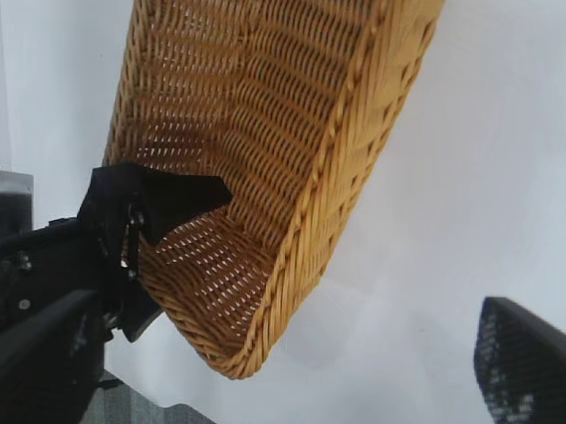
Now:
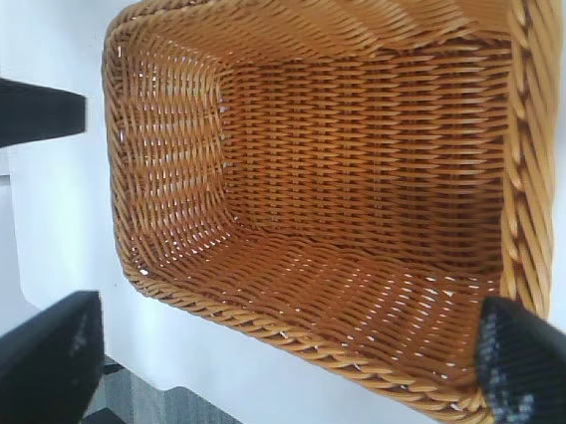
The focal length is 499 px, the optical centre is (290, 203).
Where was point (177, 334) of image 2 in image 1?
[177, 348]
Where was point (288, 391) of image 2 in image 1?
[288, 407]
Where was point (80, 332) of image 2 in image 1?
on the gripper
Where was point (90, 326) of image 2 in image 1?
on the gripper
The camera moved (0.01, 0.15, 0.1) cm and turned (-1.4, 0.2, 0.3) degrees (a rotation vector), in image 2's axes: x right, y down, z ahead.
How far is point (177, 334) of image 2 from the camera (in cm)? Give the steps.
Same point in image 1: (177, 348)
Lens distortion: small
Corrected for the turn = (177, 348) rotated by (1.4, -0.2, -0.3) degrees = (177, 336)
Disparity in y = 336 − 334 = 2 px, too small to triangulate
Estimated depth ≈ 48.0 cm
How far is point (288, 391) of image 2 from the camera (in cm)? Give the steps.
Same point in image 1: (288, 407)
Lens distortion: small
Corrected for the turn = (288, 407) rotated by (1.4, -0.2, -0.3) degrees = (287, 393)
Disparity in y = 393 − 391 = 2 px, too small to triangulate
Estimated depth ≈ 39.0 cm
